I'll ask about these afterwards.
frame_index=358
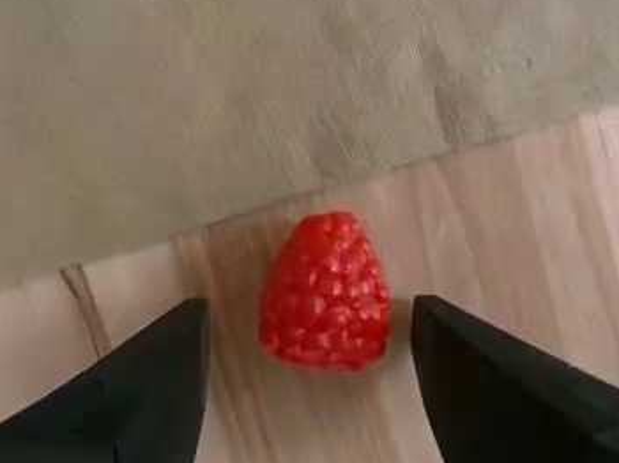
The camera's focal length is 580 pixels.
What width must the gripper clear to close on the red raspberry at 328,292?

approximately 0.9 in

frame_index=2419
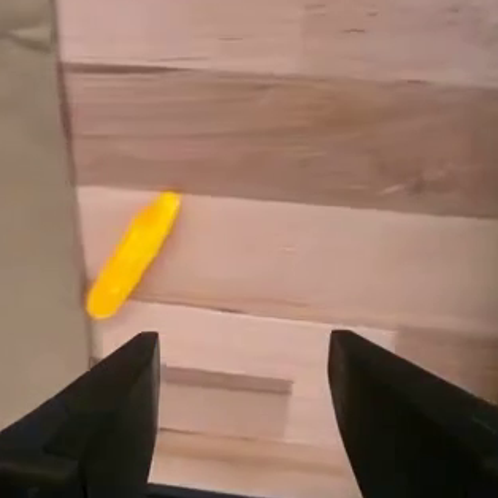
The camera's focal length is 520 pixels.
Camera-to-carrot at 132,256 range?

approximately 7.8 in

